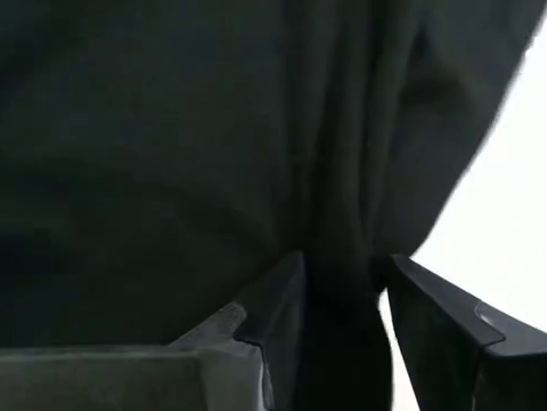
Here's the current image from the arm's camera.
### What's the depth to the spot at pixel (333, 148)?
around 4.6 in

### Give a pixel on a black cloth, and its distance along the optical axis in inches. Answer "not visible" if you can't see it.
(340, 274), 4.5 in

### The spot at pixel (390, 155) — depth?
around 4.8 in

